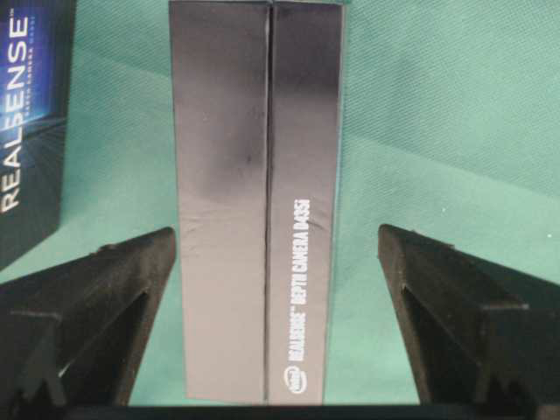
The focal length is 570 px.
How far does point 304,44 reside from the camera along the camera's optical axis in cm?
16.3

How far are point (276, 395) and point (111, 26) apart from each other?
0.18m

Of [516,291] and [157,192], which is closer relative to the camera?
[516,291]

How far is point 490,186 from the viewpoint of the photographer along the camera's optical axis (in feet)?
0.86

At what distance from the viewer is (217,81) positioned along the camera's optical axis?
0.17 metres

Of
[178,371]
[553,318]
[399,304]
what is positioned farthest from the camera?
[178,371]

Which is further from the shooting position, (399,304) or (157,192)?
(157,192)

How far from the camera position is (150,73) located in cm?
26.5

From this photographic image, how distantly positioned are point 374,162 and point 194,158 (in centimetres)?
11.4

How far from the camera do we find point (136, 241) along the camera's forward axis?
5.45 inches

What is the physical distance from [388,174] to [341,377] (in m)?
0.12

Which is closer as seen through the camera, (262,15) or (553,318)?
(553,318)

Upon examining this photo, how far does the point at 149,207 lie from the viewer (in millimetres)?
288

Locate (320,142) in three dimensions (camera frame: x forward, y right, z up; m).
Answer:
(0.174, 0.014, 0.023)

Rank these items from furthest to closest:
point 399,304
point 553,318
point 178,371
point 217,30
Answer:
1. point 178,371
2. point 217,30
3. point 399,304
4. point 553,318

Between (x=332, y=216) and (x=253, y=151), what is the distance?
0.03 metres

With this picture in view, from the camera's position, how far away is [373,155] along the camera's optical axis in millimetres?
266

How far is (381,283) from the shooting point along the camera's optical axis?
0.944 feet

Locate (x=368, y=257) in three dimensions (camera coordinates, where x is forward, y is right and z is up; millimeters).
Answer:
(284, 46, -19)

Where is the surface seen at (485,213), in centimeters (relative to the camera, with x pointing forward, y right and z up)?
(26.8, 9.9, 0.2)

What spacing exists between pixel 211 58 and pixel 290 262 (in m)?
0.07

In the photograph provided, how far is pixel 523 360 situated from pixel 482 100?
19.1cm

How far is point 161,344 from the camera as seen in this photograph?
1.038ft
